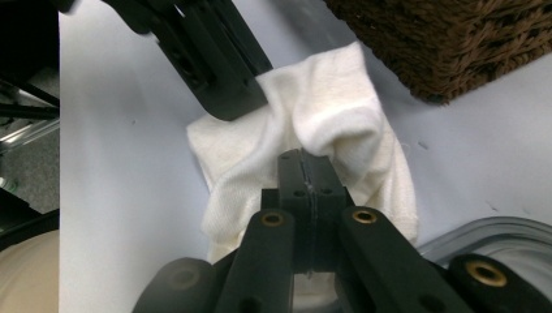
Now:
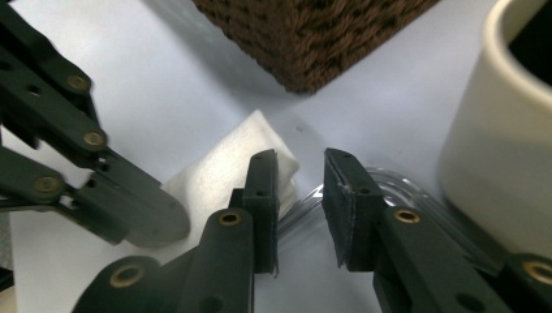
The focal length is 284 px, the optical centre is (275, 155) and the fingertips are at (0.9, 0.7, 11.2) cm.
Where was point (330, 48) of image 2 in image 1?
[495, 50]
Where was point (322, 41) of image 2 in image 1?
[493, 38]
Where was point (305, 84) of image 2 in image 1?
[446, 90]
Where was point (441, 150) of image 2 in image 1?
out of view
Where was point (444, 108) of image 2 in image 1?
out of view
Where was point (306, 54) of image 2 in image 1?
[468, 52]
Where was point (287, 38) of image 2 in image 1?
[460, 27]
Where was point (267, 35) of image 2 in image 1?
[417, 19]
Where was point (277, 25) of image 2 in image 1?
[455, 9]
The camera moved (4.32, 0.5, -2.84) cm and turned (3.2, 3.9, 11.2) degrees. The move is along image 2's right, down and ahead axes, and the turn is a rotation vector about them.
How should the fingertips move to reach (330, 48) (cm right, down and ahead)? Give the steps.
In image 1: (495, 50)
Lens distortion: small
Without the rotation = (495, 50) rotated by (-3.2, -3.9, -11.2) degrees = (440, 36)
Shift in x = 440 − 330 = 110 px
Pixels from centre = 440 − 275 = 165 px
Depth = (focal length × move right − pixels from centre × move ahead) ÷ shift = (284 × 4.32 − 165 × (-2.84)) ÷ 110 = (1226.88 − (-468.6)) ÷ 110 = 1695.48 ÷ 110 = 15.4 cm
Right of the camera = (x − centre x) × depth ÷ focal length = (330 − 275) × 15.4 ÷ 284 = 3.0 cm
Down from the camera = (y − centre y) × depth ÷ focal length = (48 − 155) × 15.4 ÷ 284 = -5.8 cm
Offset = (right, down, depth) − fingertips = (3.0, -5.8, 15.4) − (0.9, 0.7, 11.2) = (2.1, -6.5, 4.2) cm
Is that point where the fingertips would close? no
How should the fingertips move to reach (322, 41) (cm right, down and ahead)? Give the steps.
In image 1: (493, 38)
Lens distortion: small
Without the rotation = (493, 38) rotated by (-3.2, -3.9, -11.2) degrees = (436, 26)
Shift in x = 436 − 322 = 114 px
Pixels from centre = 436 − 275 = 161 px
Depth = (focal length × move right − pixels from centre × move ahead) ÷ shift = (284 × 4.32 − 161 × (-2.84)) ÷ 114 = (1226.88 − (-457.24)) ÷ 114 = 1684.12 ÷ 114 = 14.8 cm
Right of the camera = (x − centre x) × depth ÷ focal length = (322 − 275) × 14.8 ÷ 284 = 2.4 cm
Down from the camera = (y − centre y) × depth ÷ focal length = (41 − 155) × 14.8 ÷ 284 = -5.9 cm
Offset = (right, down, depth) − fingertips = (2.4, -5.9, 14.8) − (0.9, 0.7, 11.2) = (1.5, -6.6, 3.6) cm
Is that point where the fingertips would close? no
